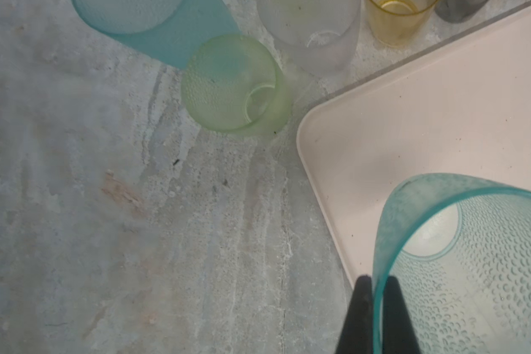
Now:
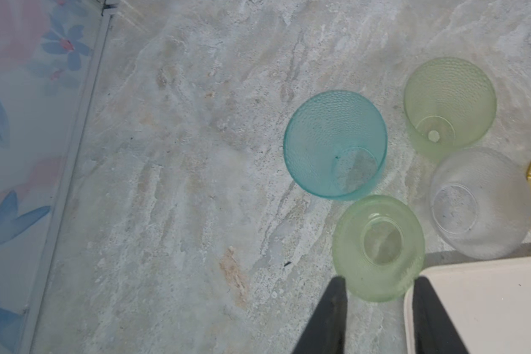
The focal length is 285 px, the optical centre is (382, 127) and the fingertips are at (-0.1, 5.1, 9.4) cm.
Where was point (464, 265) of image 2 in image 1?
[343, 94]
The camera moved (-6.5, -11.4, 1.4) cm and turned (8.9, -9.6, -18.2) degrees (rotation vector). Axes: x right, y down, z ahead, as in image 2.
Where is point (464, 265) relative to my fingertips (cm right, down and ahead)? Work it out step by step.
Match in image 1: (343, 94)
Lens distortion: small, but non-square pixels can throw off triangulation
Depth by eye ≈ 27.6 cm
Right of the camera ≈ 7.9 cm
Down from the camera ≈ 12.5 cm
From the fingertips = (right, down, depth) − fingertips = (7.9, 12.5, 27.6) − (-0.1, 5.1, 9.4) = (8.0, 7.4, 18.2) cm
Between the fingers? no
